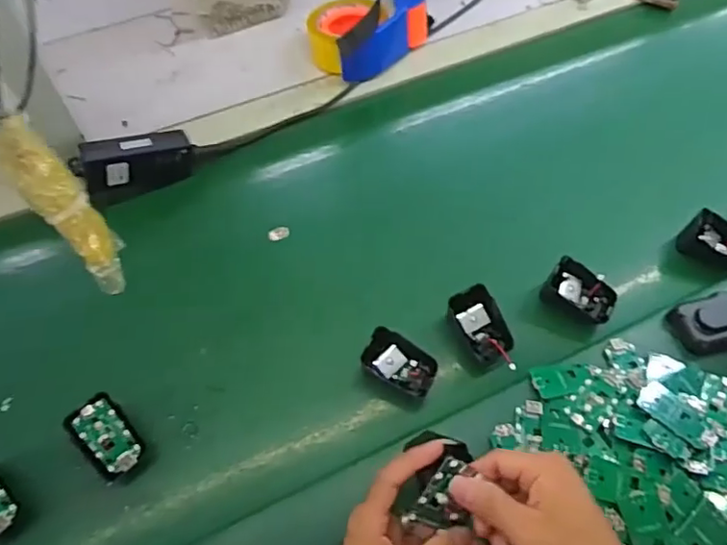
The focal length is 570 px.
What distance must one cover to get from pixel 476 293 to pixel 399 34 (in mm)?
372

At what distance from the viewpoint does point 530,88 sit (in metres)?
0.78

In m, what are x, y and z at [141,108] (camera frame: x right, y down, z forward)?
(-0.285, -0.211, 0.720)

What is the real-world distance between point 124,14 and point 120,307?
39.9cm

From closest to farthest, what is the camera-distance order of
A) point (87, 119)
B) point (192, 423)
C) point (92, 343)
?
point (192, 423) → point (87, 119) → point (92, 343)

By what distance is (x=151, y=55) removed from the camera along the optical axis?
74.7 cm

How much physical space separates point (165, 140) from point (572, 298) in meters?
0.47

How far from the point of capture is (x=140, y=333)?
0.81m

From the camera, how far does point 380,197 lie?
70.4 cm

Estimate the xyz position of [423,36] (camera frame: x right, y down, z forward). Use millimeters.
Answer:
(80, -318, 758)

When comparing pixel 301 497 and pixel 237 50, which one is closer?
pixel 301 497

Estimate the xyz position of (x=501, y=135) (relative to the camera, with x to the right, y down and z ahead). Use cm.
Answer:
(18.1, -18.1, 75.0)

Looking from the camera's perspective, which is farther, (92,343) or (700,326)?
(92,343)

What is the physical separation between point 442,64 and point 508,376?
433mm

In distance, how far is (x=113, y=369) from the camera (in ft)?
2.53

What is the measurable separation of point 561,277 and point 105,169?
48.4 centimetres

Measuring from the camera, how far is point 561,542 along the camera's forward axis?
37.9 cm

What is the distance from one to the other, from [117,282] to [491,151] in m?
0.61

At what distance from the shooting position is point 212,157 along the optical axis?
67.1cm

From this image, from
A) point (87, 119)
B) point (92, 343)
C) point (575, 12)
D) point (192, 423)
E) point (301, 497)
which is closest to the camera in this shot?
point (301, 497)

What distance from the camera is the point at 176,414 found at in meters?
0.54

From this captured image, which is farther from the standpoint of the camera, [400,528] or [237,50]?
[237,50]

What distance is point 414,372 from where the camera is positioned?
1.771 ft
